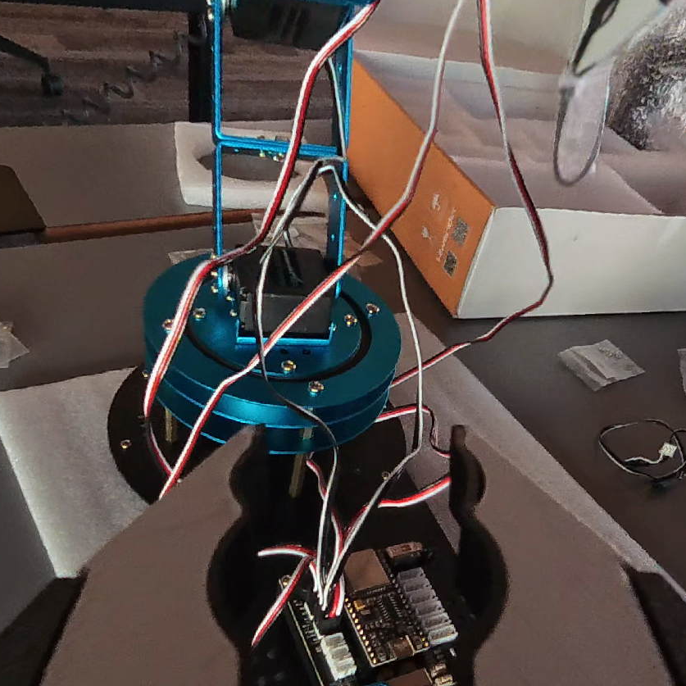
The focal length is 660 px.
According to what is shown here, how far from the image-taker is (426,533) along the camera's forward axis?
1.051 feet

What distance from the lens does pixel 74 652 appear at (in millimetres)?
75

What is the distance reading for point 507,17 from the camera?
39.06 inches

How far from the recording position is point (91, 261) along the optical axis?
18.92 inches

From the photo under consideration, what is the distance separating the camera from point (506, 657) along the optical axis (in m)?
0.072

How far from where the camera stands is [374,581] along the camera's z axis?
0.255 metres

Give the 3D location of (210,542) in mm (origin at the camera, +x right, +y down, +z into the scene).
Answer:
(-20, 30, 94)

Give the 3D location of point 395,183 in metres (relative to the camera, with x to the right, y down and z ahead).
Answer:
(0.045, -0.119, 0.582)

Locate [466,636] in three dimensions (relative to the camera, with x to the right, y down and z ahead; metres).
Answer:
(0.056, 0.133, 0.273)

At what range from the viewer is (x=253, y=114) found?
8.745 feet

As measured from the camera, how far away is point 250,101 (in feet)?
9.051

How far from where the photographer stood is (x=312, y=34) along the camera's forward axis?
12.08 inches
